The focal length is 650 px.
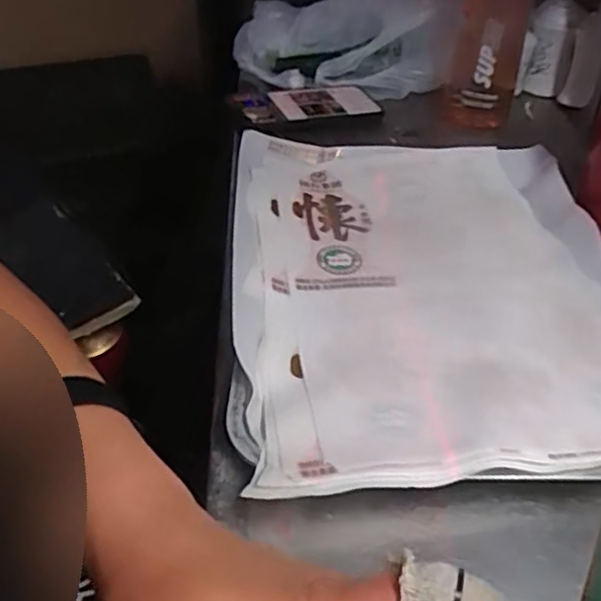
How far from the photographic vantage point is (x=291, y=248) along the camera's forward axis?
49.6 centimetres

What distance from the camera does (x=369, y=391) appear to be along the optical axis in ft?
1.314

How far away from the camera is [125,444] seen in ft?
0.966

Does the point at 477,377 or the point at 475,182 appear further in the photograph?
the point at 475,182

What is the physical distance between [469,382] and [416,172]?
0.241m

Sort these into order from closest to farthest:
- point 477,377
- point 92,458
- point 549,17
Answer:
point 92,458
point 477,377
point 549,17

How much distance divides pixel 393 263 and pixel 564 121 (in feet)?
1.037

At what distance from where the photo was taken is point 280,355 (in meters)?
0.425

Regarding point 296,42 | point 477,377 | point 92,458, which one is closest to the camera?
point 92,458

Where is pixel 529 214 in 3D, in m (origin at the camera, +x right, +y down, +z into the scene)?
(0.194, -0.073, 0.536)

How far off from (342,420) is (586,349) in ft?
0.570

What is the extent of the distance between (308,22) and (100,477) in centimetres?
63.8

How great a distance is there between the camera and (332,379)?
411mm

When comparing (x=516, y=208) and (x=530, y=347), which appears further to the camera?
(x=516, y=208)

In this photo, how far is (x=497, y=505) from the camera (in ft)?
1.191

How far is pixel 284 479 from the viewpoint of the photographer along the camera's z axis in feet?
1.114

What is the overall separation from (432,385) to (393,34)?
0.476 metres

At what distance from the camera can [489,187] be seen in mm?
571

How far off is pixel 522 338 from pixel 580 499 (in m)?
0.112

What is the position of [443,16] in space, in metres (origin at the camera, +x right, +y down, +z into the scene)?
(0.152, -0.303, 0.667)

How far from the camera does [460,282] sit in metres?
0.486

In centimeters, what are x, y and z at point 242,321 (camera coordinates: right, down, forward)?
(-3.6, 1.3, 41.4)

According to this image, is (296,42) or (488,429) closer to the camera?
(488,429)
